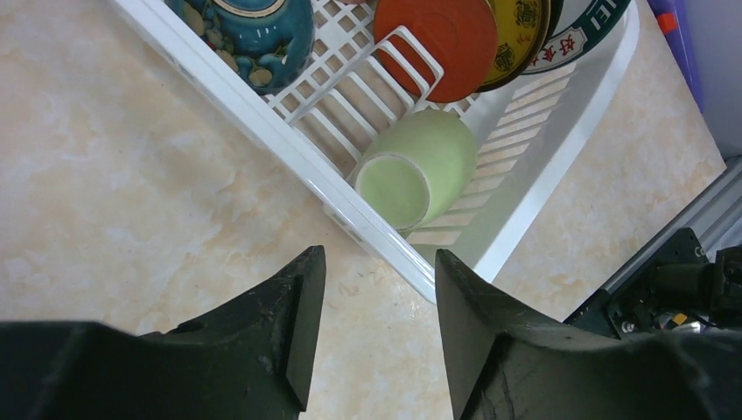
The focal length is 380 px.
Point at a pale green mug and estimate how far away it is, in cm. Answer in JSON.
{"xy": [413, 172], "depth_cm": 24.5}
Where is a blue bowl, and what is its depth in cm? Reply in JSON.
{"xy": [255, 32], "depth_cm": 27.5}
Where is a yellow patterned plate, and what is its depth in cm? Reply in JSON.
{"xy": [521, 50], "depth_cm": 32.3}
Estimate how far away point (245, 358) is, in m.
0.063
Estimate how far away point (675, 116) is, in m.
0.547
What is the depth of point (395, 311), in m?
0.365
